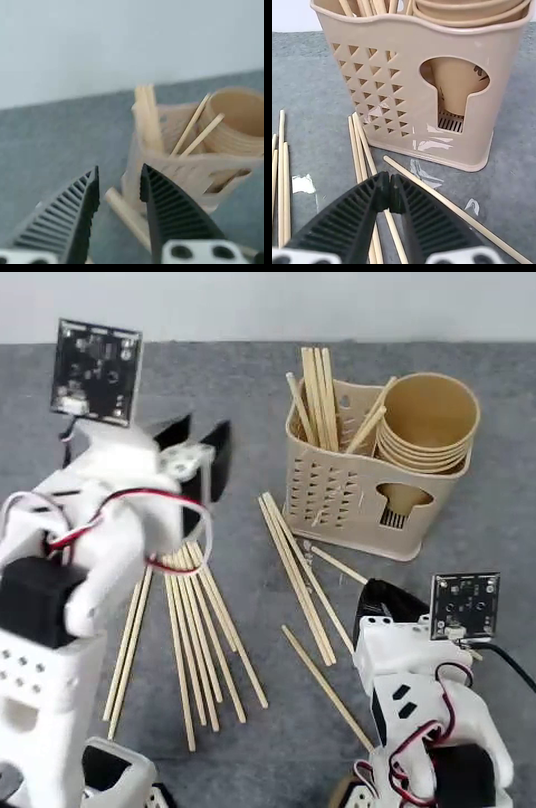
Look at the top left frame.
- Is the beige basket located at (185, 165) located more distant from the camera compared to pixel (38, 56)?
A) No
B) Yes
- A)
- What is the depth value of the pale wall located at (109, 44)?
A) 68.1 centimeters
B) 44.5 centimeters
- B)
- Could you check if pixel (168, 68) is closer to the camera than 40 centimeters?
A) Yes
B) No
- B)
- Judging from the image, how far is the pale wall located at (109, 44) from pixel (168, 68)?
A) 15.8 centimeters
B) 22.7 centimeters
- A)
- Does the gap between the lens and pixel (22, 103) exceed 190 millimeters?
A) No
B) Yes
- B)
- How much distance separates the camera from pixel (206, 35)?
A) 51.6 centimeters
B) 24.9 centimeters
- A)
